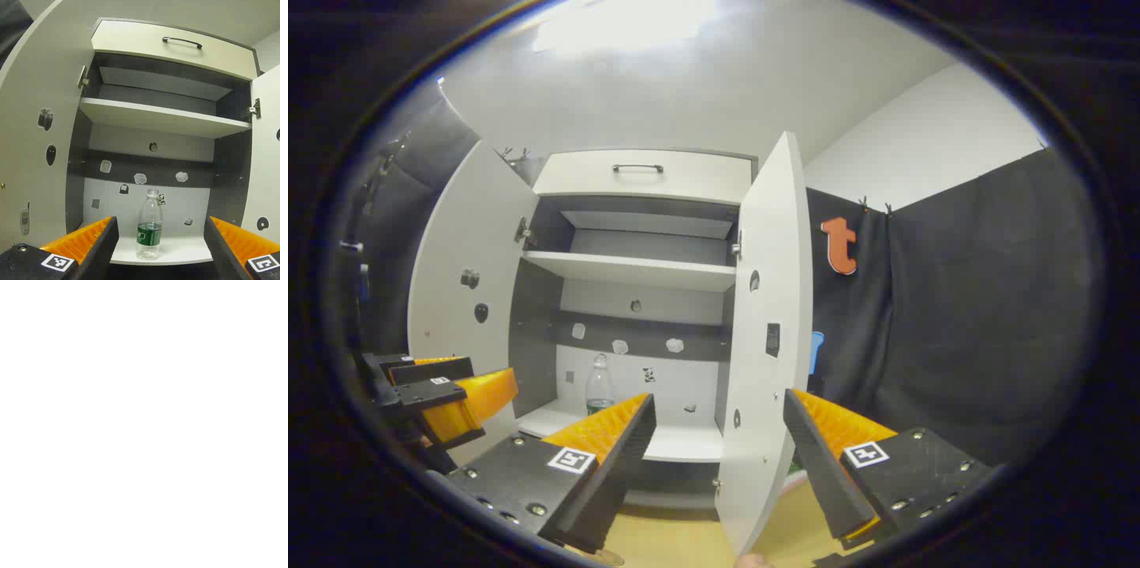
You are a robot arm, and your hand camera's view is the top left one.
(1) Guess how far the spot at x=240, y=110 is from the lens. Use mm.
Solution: About 493 mm.
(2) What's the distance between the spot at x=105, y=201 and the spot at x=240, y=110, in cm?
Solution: About 58.7 cm.
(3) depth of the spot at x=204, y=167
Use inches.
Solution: About 25.3 in.
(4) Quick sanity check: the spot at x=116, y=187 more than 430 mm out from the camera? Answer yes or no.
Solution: Yes.
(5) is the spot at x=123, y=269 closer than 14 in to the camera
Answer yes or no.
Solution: No.
